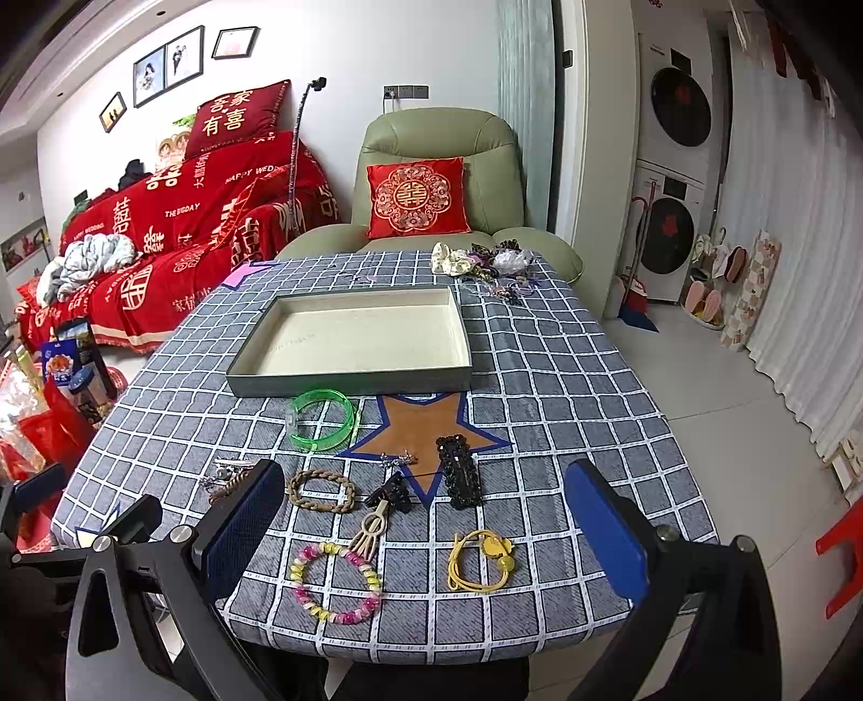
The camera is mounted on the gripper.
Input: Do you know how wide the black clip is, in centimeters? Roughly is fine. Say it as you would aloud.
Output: Three centimetres.
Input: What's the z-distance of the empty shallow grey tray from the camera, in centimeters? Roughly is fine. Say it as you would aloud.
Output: Thirty-five centimetres.
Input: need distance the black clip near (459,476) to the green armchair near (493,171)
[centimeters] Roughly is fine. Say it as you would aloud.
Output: One hundred forty-one centimetres.
